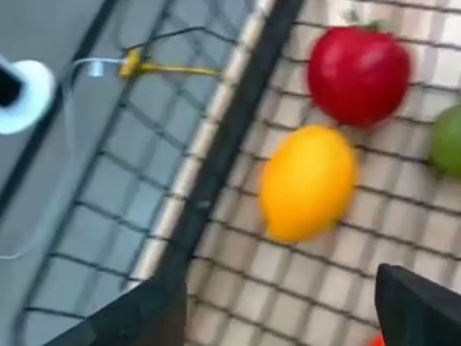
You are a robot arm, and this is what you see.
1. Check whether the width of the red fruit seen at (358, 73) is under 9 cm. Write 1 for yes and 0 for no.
1
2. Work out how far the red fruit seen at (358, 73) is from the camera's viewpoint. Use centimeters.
26.5
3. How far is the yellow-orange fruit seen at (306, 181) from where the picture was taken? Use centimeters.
26.3
